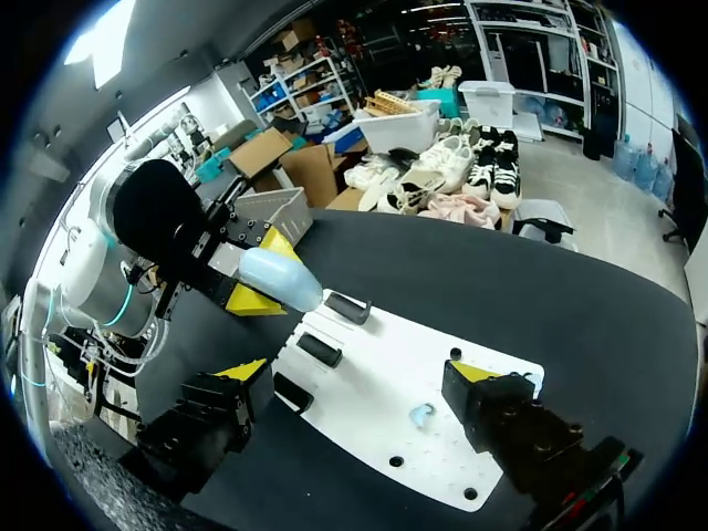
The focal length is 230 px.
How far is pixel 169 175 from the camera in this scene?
0.118 m

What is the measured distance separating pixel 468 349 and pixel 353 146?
6.960ft

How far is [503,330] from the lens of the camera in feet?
0.705

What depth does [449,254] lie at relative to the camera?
302 mm

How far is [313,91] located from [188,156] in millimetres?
2493

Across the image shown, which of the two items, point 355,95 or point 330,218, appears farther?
point 355,95

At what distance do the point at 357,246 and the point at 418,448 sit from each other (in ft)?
0.991

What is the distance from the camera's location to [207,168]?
1633mm

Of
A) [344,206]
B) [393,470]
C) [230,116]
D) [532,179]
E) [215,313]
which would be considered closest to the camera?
[393,470]

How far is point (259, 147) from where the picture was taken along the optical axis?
113.9cm

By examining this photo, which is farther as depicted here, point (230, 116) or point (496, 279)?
point (230, 116)

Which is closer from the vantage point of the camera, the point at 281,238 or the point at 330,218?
the point at 281,238

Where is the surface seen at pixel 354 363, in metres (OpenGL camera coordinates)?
(-0.005, -0.096, -0.248)

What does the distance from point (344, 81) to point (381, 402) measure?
364.7 cm

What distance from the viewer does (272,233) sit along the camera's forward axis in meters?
0.150

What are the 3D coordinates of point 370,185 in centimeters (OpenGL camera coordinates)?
(4.5, 37.3, -89.0)

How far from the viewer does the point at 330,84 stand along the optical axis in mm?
2518

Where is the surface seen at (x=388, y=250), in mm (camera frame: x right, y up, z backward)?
(45, 41, -346)

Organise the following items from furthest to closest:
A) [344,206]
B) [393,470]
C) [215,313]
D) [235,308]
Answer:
1. [344,206]
2. [215,313]
3. [393,470]
4. [235,308]

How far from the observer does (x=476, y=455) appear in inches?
5.71

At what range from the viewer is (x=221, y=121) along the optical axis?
10.851 ft

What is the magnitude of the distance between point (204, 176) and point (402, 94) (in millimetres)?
1867

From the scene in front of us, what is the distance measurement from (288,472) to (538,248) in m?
0.431
